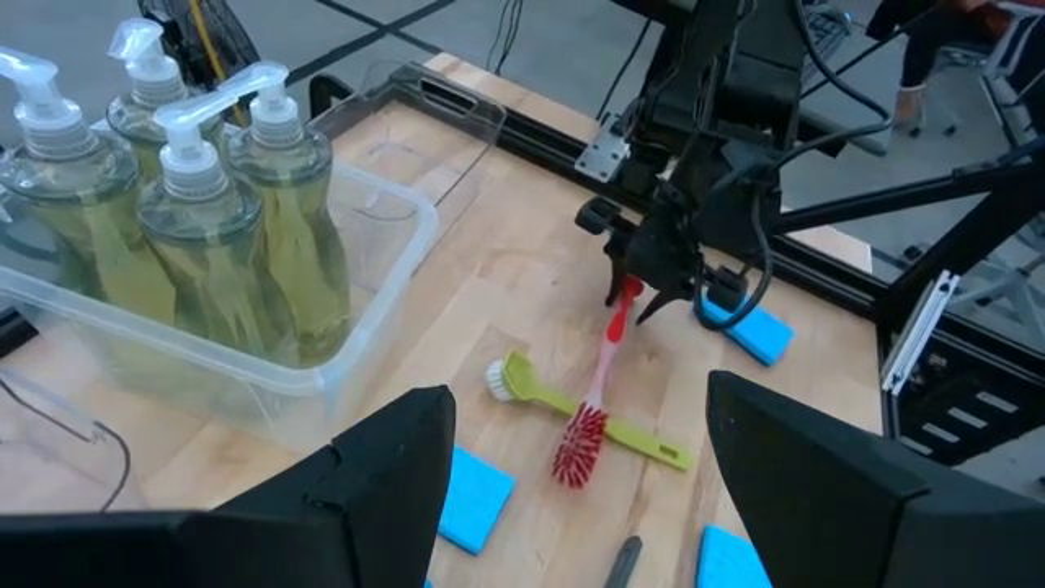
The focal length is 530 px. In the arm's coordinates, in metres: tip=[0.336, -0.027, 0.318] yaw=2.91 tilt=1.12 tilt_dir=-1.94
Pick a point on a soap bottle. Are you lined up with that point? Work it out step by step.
Soap bottle: pixel (71, 169)
Where the gripper would land if lowered vertically: below the image
Offset right in the image ≈ -0.225 m
Offset up in the image ≈ 0.179 m
Image right, in the arm's axes = (cos(yaw), sin(yaw)) = (cos(2.91), sin(2.91)) = (-0.973, 0.230)
Image up, in the arm's axes = (-sin(yaw), cos(yaw)) = (-0.230, -0.973)
Move = offset right × image right + offset up × image up = -0.225 × (-0.973, 0.230) + 0.179 × (-0.230, -0.973) = (0.178, -0.226) m
Target = tip + move = (0.336, -0.027) + (0.178, -0.226) = (0.514, -0.253) m
Length of the move = √(0.178² + (-0.226)²) = 0.288 m
Lined up (within 0.02 m)? 0.288 ≥ 0.02, so no
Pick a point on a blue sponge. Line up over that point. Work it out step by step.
Blue sponge: pixel (480, 484)
Where the gripper would land if lowered vertically: below the image
Offset right in the image ≈ 0.039 m
Offset up in the image ≈ 0.115 m
Image right, in the arm's axes = (cos(yaw), sin(yaw)) = (cos(2.91), sin(2.91)) = (-0.973, 0.230)
Image up, in the arm's axes = (-sin(yaw), cos(yaw)) = (-0.230, -0.973)
Move = offset right × image right + offset up × image up = 0.039 × (-0.973, 0.230) + 0.115 × (-0.230, -0.973) = (-0.064, -0.103) m
Target = tip + move = (0.336, -0.027) + (-0.064, -0.103) = (0.272, -0.130) m
Length of the move = √((-0.064)² + (-0.103)²) = 0.121 m
Already lined up (within 0.02 m)? 0.121 ≥ 0.02, so no
